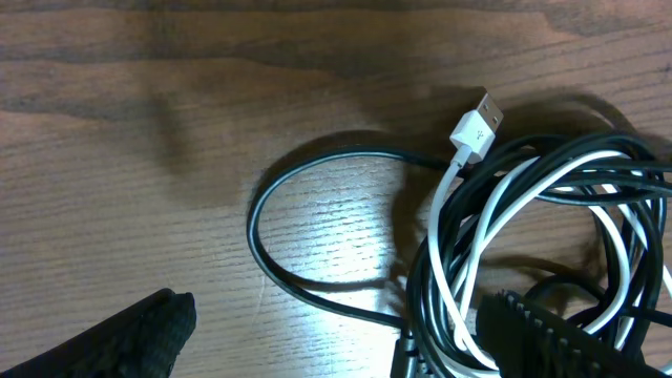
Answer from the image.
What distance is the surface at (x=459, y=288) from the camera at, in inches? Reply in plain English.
I'd estimate 4.6 inches.
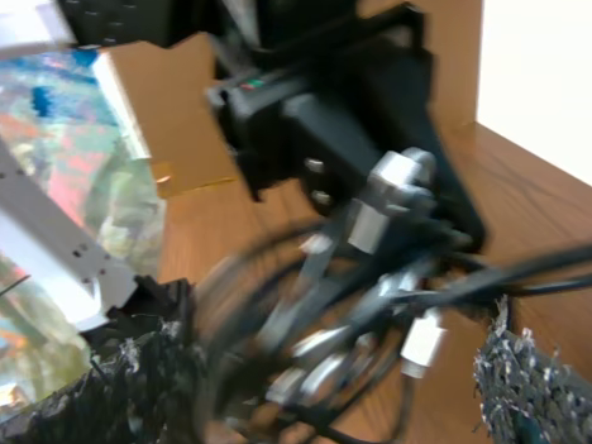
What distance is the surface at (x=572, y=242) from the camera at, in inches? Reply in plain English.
I'd estimate 24.2 inches.
